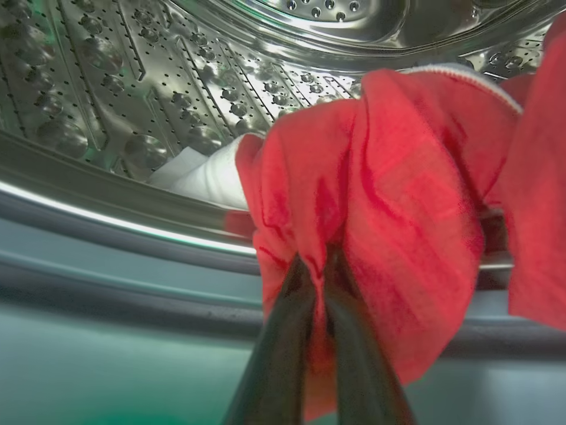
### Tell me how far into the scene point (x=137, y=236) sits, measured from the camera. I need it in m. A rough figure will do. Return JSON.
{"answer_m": 0.12}

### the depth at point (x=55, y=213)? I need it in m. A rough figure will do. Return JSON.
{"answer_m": 0.11}

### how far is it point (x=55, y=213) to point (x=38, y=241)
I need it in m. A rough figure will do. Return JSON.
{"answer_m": 0.01}

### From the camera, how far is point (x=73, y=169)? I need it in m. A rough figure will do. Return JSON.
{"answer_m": 0.12}

